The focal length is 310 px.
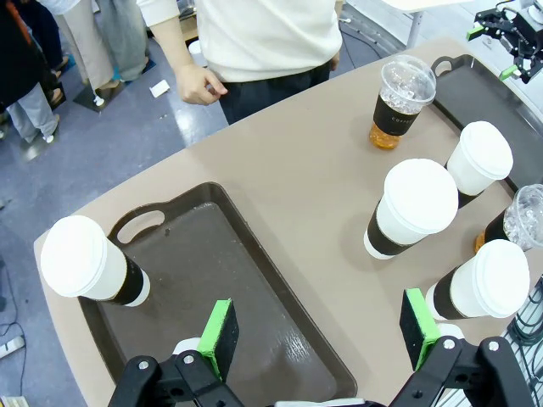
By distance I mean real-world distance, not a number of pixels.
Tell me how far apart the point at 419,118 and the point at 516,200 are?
11.70 inches

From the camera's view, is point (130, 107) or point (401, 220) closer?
point (401, 220)

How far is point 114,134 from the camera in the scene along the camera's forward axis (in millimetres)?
1634

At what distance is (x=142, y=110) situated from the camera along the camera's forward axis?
1.70m

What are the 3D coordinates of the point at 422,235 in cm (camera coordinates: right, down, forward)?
(17.0, 3.1, 31.7)

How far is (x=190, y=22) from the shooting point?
184.3 cm

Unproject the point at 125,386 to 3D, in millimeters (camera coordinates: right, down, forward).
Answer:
(-41, 50, 69)

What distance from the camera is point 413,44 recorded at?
1.10 metres

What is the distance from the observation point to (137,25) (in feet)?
4.97

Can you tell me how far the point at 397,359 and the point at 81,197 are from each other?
1667 millimetres

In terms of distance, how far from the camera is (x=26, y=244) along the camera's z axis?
1.36 meters

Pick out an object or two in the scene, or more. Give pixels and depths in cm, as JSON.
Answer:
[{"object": "tray cup", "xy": [85, 260], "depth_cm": 27.0}]

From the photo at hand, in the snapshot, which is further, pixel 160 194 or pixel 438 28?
pixel 438 28

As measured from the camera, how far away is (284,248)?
456mm

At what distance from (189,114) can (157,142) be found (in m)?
0.25

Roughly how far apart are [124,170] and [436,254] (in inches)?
60.57

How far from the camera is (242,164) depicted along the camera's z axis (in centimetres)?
51.8

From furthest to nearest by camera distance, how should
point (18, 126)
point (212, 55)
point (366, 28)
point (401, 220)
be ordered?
point (366, 28) → point (18, 126) → point (212, 55) → point (401, 220)
